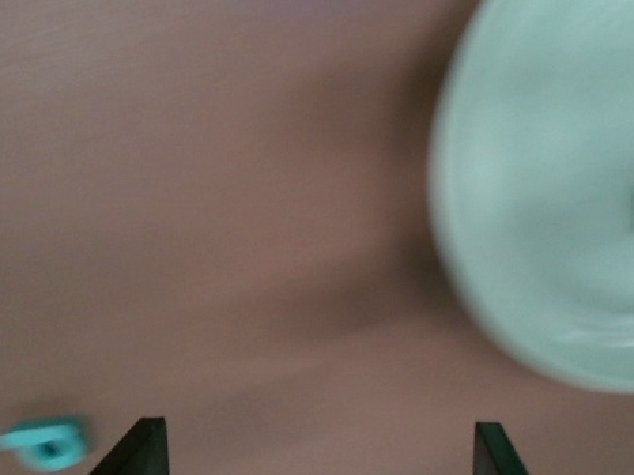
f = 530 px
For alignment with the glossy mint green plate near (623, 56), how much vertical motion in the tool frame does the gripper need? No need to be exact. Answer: 12 centimetres up.
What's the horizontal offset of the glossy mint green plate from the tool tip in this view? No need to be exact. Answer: 11 centimetres to the right.
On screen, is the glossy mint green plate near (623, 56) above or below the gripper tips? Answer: Above.
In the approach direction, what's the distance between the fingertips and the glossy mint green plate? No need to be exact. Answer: 4 centimetres.
